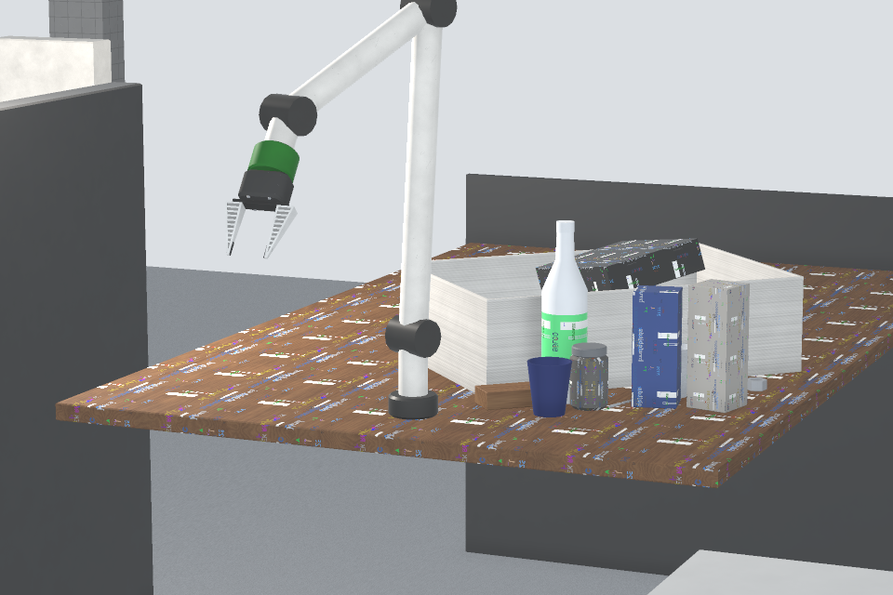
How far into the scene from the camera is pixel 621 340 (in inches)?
169.99

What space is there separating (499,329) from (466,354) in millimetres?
110

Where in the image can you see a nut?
(757, 384)

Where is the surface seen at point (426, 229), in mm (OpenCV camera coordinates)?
(-32, -110, 4066)

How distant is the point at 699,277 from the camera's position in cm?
478.8

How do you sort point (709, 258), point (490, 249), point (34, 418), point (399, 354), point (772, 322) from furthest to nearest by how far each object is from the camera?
point (490, 249), point (34, 418), point (709, 258), point (772, 322), point (399, 354)

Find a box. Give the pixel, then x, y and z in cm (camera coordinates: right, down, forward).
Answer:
(634, 264), at (32.5, -5.7, 436.3)

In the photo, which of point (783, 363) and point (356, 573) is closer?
point (783, 363)

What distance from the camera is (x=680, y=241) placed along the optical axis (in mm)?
4435

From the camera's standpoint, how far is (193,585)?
5730mm

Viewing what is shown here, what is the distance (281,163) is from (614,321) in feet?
2.42

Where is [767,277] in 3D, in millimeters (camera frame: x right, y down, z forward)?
(577, -36, 4540)

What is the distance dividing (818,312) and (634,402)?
93.3cm

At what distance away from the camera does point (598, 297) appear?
4.29m

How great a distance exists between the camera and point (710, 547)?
5.75m

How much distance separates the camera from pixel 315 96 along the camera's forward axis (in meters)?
3.94

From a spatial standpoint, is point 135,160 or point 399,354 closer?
point 399,354

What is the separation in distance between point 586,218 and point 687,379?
1593 millimetres

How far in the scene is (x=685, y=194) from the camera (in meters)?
5.63
